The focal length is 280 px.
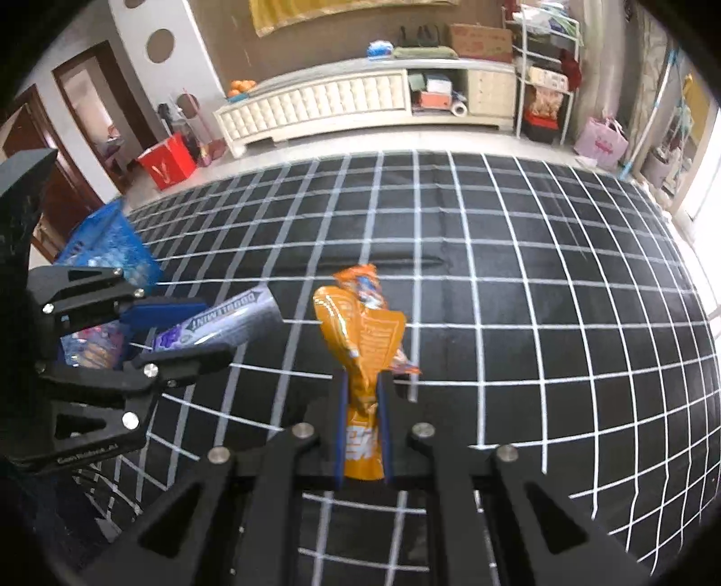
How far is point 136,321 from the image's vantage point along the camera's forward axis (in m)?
0.120

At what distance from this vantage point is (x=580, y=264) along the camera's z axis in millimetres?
220

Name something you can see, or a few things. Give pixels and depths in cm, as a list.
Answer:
- red bag (169, 162): 140.0 cm
- white cabinet (315, 106): 119.4 cm
- orange snack packet (362, 352): 11.1 cm

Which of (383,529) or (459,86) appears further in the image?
(459,86)

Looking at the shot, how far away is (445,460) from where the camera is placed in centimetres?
6.2

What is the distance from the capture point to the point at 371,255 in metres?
0.267

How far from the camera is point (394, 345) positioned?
4.88 inches

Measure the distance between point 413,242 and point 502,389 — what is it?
0.531ft

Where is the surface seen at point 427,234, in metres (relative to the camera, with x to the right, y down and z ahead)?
(0.066, -0.073, 0.269)

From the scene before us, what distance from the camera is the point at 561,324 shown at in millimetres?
195

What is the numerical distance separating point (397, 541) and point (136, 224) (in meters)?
0.715

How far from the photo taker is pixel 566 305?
20.3cm

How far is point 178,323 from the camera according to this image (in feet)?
0.463

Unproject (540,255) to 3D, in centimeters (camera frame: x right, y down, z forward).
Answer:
(18.0, -5.1, 23.4)

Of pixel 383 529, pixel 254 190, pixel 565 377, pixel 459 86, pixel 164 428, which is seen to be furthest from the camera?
pixel 459 86

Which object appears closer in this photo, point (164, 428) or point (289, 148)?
point (164, 428)

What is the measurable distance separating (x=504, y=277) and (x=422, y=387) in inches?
4.97

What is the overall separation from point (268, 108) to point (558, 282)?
1633mm
